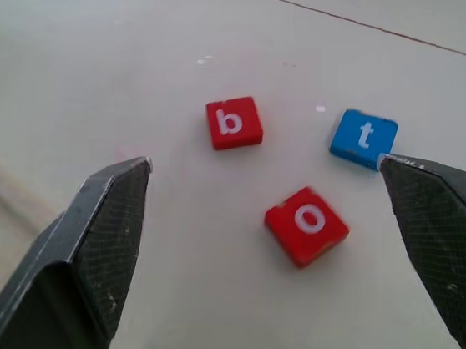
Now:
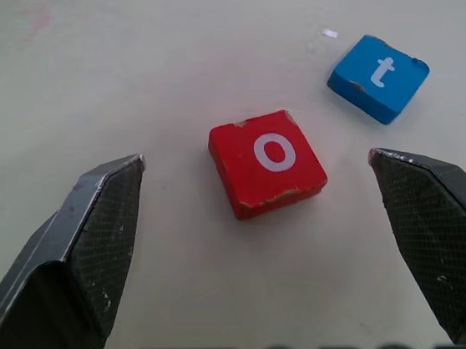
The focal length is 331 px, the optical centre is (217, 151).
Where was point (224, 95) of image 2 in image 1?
[261, 184]
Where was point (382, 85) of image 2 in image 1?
[368, 146]
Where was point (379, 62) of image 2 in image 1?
[361, 128]
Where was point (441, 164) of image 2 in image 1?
on the gripper
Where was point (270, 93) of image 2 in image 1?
[292, 172]
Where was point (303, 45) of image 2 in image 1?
[304, 125]
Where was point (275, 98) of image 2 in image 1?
[296, 175]
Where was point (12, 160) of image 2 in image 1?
hidden
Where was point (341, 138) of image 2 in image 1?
[351, 194]
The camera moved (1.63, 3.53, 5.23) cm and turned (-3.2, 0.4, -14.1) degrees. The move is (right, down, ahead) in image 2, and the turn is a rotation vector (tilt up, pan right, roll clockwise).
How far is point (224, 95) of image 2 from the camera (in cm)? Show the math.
Match in image 1: (261, 184)
Lens distortion: small
Corrected for the turn = (261, 184) rotated by (3.2, -0.4, 14.1) degrees = (251, 175)
Disparity in y = 175 - 95 = 80 px
Pixels from centre = 175 - 151 = 24 px
Depth = (focal length * move down - pixels from centre * move ahead) / disparity = (331 * 3.53 - 24 * 5.23) / 80 = (1168.43 - 125.52) / 80 = 1042.91 / 80 = 13.0 cm
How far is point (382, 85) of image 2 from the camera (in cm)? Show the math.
Match in image 1: (368, 146)
Lens distortion: small
Corrected for the turn = (368, 146) rotated by (3.2, -0.4, 14.1) degrees = (364, 164)
Disparity in y = 164 - 85 = 79 px
Pixels from centre = 164 - 151 = 13 px
Depth = (focal length * move down - pixels from centre * move ahead) / disparity = (331 * 3.53 - 13 * 5.23) / 79 = (1168.43 - 67.99) / 79 = 1100.44 / 79 = 13.9 cm
